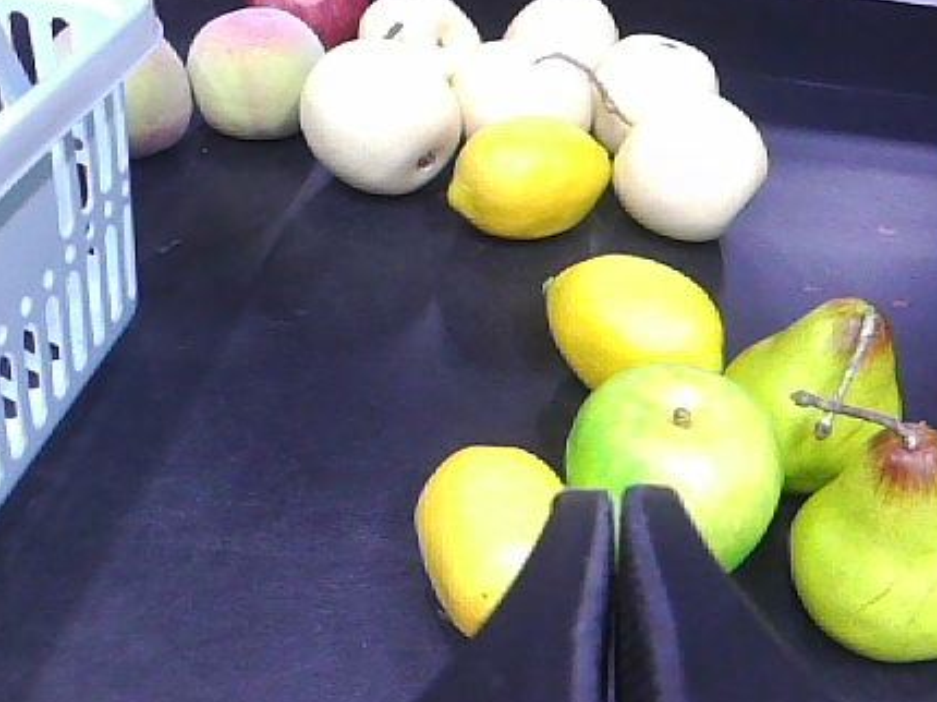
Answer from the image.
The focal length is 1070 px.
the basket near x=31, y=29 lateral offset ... 22.9 cm to the left
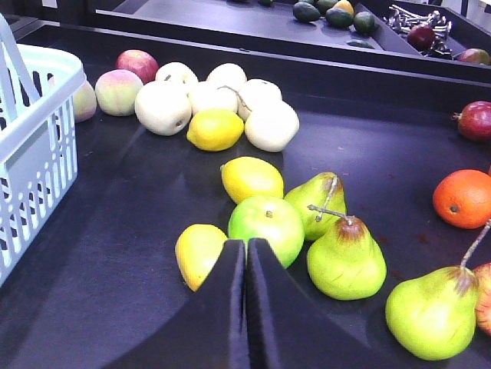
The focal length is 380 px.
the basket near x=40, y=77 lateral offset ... 22.9 cm to the left
